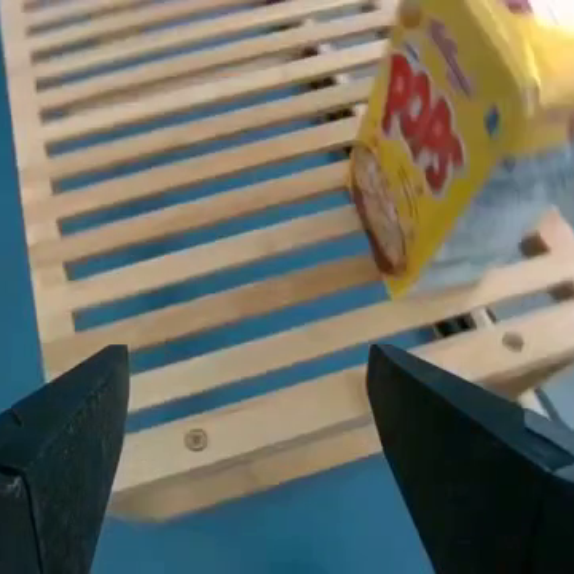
How far does the camera sit from the yellow cereal box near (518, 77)?
[a] 0.133 meters
[b] 0.190 meters
a
Estimate the sideways and vertical offset of the yellow cereal box from the gripper's line of sight.
[a] left 0.069 meters; down 0.059 meters
[b] right 0.069 meters; down 0.059 meters
[c] left 0.069 meters; up 0.059 meters
[d] right 0.069 meters; up 0.059 meters
d
